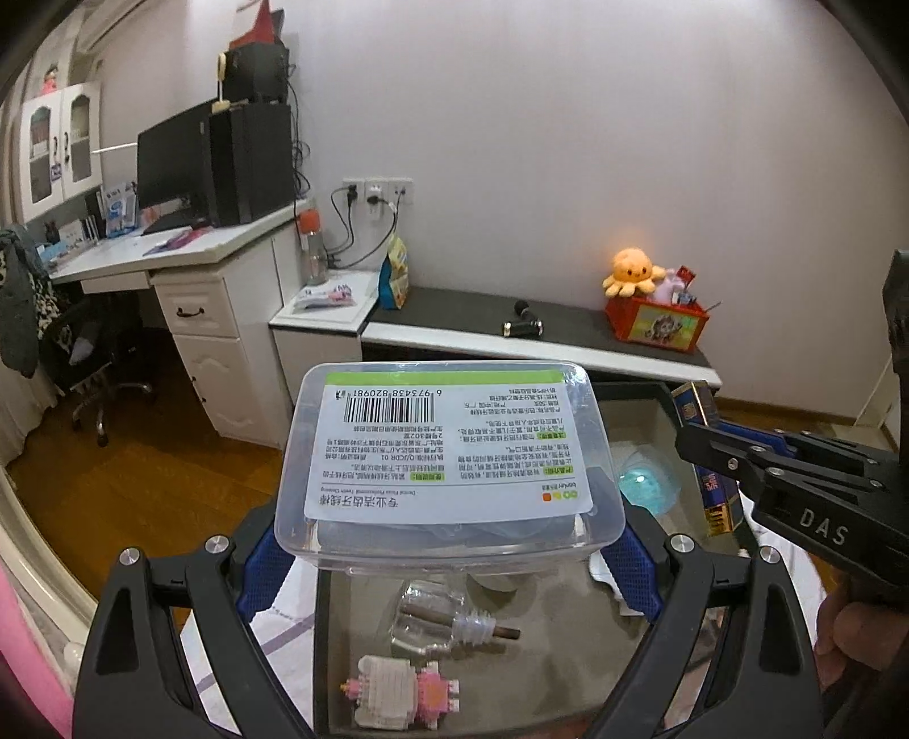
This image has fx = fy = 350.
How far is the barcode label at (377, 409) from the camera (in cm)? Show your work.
Real span ≈ 2.4 cm
Edges: (344, 410), (434, 409)
Span in the image = sqrt((434 - 344)^2 + (410 - 409)^2) = 90 px
Depth = focal length * real span / span in the image = 350 * 2.4 / 90 = 9.3 cm
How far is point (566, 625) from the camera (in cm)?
17.0
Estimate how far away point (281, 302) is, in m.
1.028
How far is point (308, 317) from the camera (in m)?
0.987
